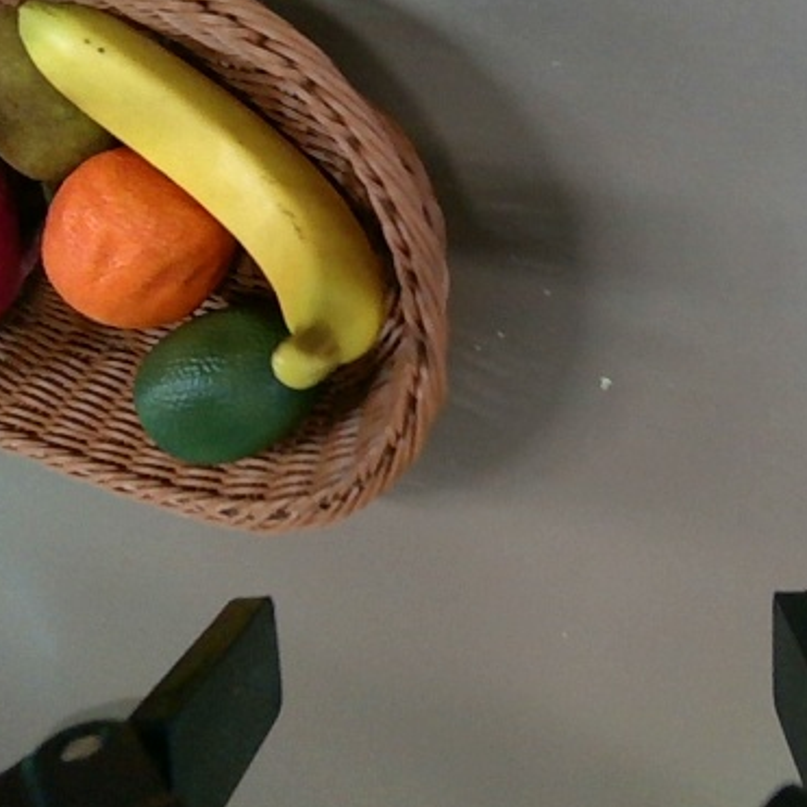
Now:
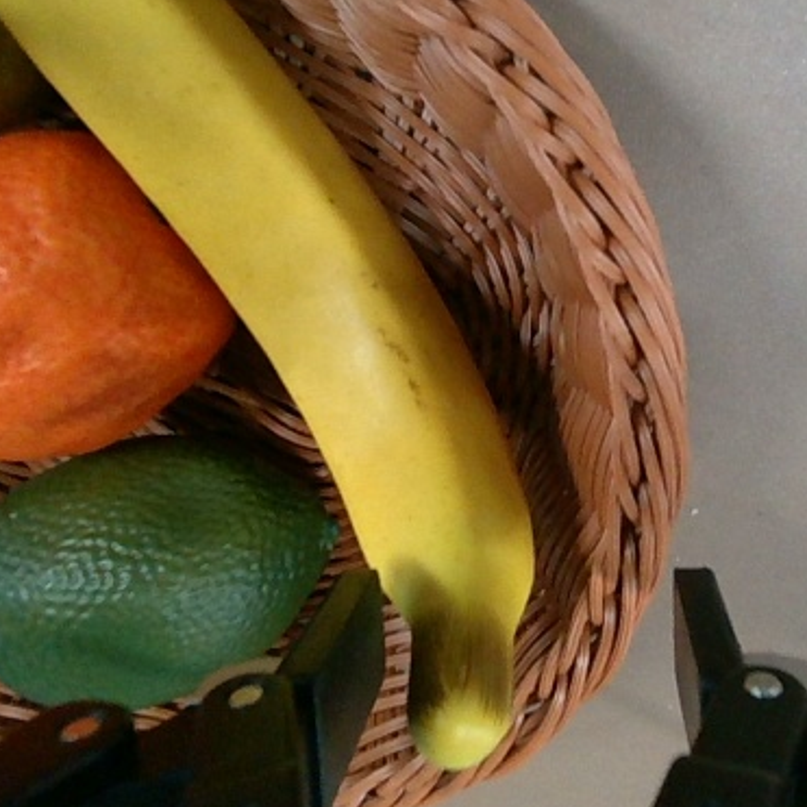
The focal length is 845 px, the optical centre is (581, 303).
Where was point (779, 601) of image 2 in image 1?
[627, 344]
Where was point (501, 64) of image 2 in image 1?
[262, 40]
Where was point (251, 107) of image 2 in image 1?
[177, 102]
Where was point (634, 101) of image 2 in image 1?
[410, 37]
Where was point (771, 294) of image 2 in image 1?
[534, 132]
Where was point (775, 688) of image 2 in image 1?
on the gripper
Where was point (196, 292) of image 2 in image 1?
[193, 212]
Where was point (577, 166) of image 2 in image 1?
[313, 80]
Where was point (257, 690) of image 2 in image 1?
on the gripper
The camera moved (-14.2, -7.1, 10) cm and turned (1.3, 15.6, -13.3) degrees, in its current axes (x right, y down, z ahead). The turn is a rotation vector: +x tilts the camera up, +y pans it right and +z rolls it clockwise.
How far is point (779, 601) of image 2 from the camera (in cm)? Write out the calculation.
Match in image 1: (627, 344)
Lens distortion: small
Corrected for the turn = (627, 344) rotated by (-1.3, -15.6, 13.3) degrees = (383, 347)
Parallax in x = 383 - 779 = -396 px
Pixels from centre = 383 - 581 = -198 px
Depth = (focal length · move right - pixels from centre · move ahead) / parallax = (845 · (-14.2) - (-198) · 10) / (-396) = (-11999 - (-1980)) / (-396) = -10019 / (-396) = 25.3 cm
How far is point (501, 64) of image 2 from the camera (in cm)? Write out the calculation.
Match in image 1: (262, 40)
Lens distortion: small
Corrected for the turn = (262, 40) rotated by (-1.3, -15.6, 13.3) degrees = (50, -80)
Parallax in x = 50 - 501 = -451 px
Pixels from centre = 50 - 581 = -531 px
Depth = (focal length · move right - pixels from centre · move ahead) / parallax = (845 · (-14.2) - (-531) · 10) / (-451) = (-11999 - (-5310)) / (-451) = -6689 / (-451) = 14.8 cm
